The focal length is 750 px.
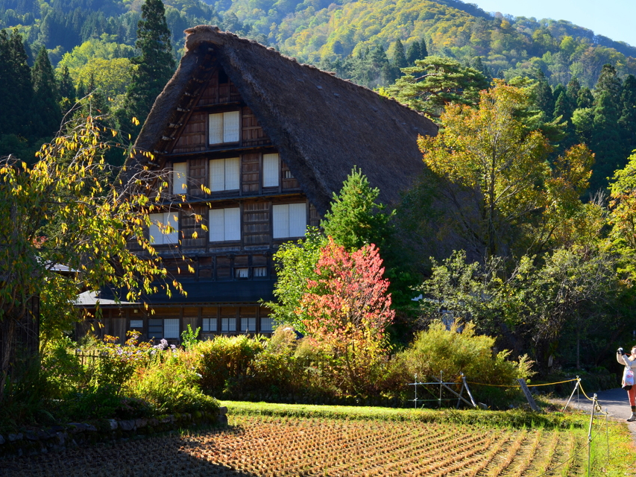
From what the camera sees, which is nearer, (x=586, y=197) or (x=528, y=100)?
(x=528, y=100)

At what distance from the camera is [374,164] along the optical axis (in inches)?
1159

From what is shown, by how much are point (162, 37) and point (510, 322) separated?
39.9 m

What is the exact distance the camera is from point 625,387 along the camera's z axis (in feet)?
50.0

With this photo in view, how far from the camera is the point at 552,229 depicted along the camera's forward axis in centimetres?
2432

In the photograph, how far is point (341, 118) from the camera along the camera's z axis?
30.7 m

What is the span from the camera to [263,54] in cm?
2983

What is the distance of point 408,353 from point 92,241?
8.38m

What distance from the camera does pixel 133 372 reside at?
47.1ft

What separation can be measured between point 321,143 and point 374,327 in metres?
11.1

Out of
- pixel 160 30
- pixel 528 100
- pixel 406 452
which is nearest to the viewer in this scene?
pixel 406 452

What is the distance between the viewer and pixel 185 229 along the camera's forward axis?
93.7 feet

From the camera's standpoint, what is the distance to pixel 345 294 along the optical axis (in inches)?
715

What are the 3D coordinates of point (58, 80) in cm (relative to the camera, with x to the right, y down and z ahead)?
(-2168, -1318, 6251)

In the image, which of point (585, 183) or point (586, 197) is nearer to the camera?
point (585, 183)

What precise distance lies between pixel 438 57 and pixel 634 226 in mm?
25911

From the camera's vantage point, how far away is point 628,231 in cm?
3042

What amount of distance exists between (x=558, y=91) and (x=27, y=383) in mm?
67655

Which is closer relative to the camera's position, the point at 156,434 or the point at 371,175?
the point at 156,434

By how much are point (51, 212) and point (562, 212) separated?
1752 centimetres

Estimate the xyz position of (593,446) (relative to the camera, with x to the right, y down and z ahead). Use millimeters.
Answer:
(4520, 3402, 12294)

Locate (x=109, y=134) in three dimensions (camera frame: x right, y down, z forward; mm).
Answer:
(-15170, -7585, 54572)

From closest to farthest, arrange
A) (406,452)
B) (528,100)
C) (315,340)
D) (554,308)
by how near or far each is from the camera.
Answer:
1. (406,452)
2. (315,340)
3. (554,308)
4. (528,100)
